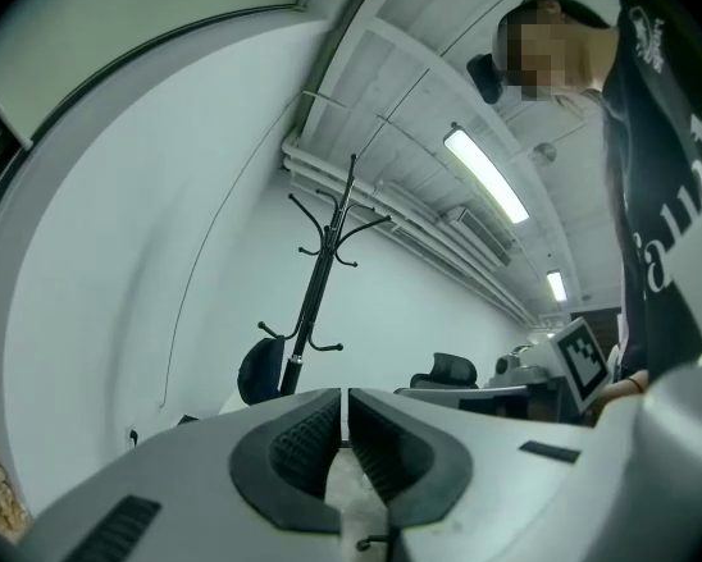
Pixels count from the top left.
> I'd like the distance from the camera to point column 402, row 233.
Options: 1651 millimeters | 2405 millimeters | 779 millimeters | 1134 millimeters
2405 millimeters
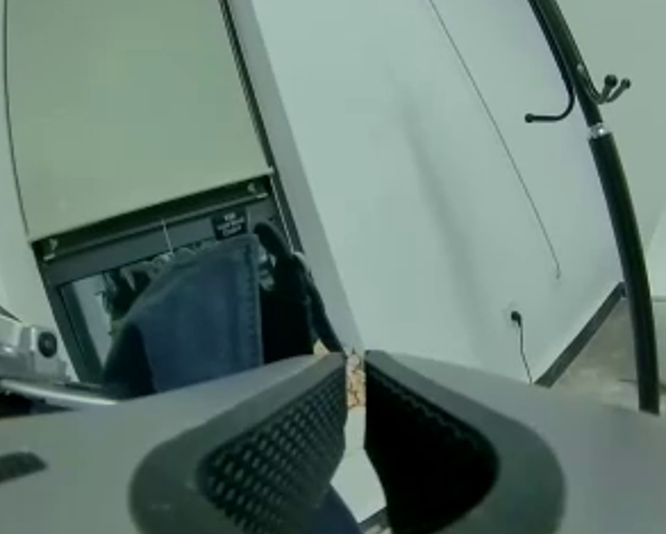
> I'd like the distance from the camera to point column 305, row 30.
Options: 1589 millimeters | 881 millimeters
881 millimeters
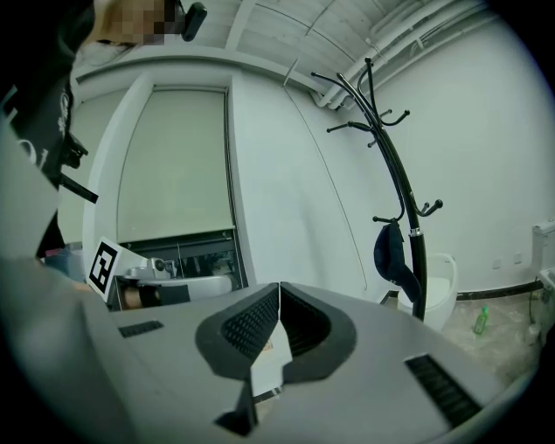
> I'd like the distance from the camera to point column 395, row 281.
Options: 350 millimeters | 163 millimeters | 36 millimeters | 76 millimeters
350 millimeters
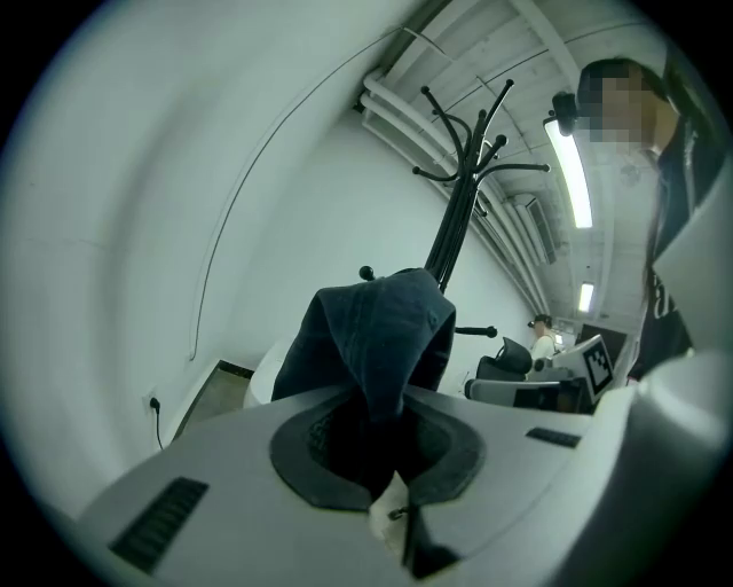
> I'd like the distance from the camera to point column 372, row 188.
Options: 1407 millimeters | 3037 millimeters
1407 millimeters
